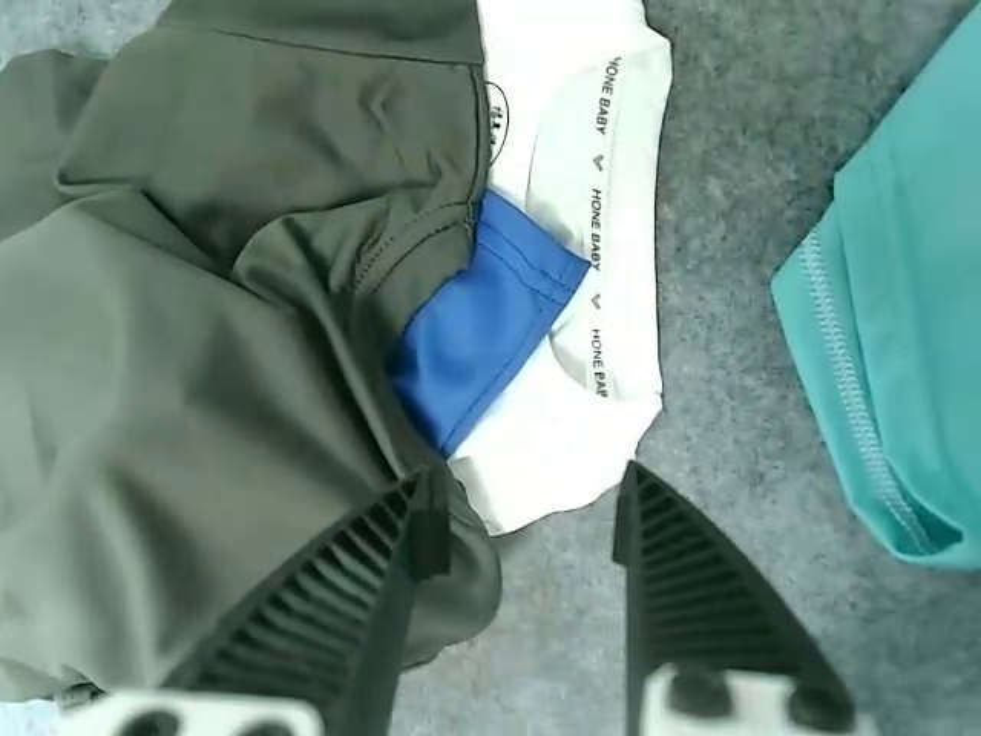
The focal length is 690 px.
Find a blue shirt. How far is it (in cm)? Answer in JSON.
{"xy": [483, 328], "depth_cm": 24.3}
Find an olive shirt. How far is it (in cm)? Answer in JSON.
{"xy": [186, 339], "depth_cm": 21.1}
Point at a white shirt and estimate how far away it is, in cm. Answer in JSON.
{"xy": [590, 230], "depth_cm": 24.2}
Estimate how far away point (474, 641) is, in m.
0.275
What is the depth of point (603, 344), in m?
0.246
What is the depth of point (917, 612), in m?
0.242
